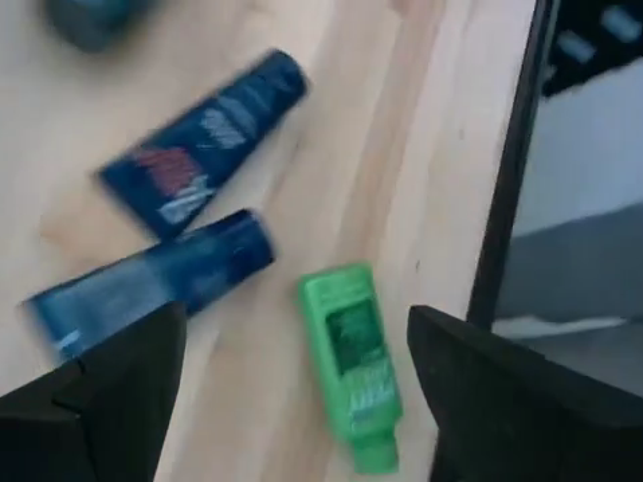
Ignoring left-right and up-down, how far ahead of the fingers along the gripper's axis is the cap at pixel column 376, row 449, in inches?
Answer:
2.4 inches
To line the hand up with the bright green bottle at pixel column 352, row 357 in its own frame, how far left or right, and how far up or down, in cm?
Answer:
3.2 centimetres right and 6.0 centimetres down
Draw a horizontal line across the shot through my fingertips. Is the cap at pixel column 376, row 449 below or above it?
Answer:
below
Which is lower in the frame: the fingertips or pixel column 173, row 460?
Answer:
pixel column 173, row 460
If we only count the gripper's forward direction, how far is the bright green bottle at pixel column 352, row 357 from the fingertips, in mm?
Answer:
73 millimetres
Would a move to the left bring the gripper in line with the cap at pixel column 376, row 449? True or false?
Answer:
false
